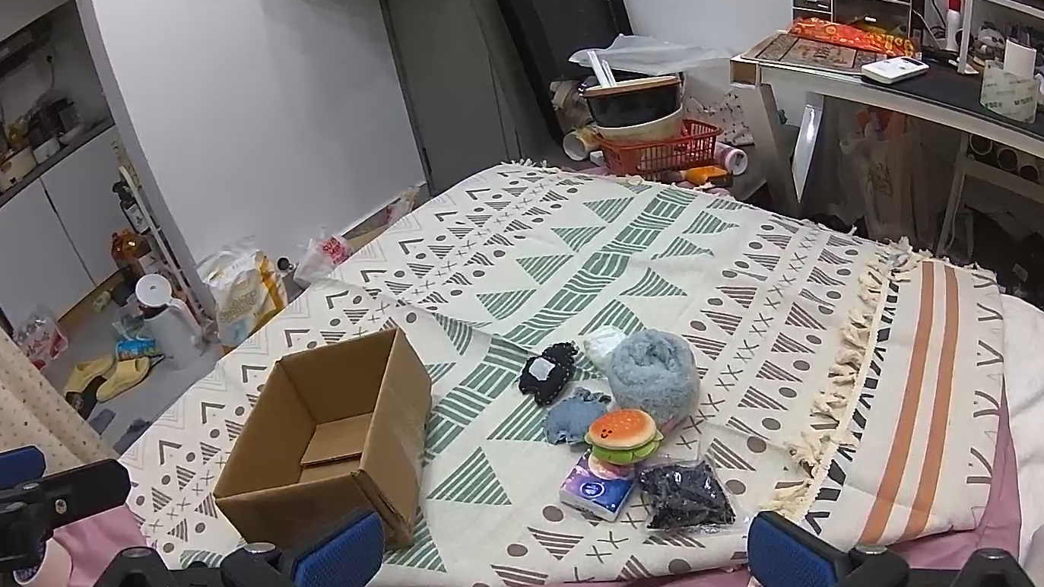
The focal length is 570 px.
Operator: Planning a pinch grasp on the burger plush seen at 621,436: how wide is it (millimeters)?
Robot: 55 mm
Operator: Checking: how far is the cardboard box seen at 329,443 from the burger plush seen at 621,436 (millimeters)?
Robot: 320 mm
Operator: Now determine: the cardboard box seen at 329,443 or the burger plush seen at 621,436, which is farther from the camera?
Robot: The cardboard box
